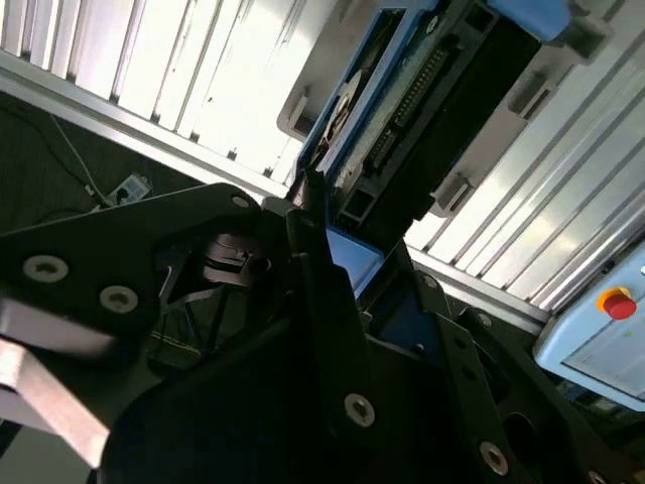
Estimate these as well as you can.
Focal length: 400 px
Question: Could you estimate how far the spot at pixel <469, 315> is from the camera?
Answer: 117 millimeters or so.

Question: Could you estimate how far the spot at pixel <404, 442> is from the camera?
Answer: 69 millimeters or so.

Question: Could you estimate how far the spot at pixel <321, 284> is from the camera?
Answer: 88 millimeters or so.

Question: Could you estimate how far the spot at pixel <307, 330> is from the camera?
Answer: 76 millimeters or so.

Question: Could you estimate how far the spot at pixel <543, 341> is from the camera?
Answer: 501 millimeters or so.

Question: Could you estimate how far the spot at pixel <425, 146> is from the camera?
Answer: 106 millimeters or so.

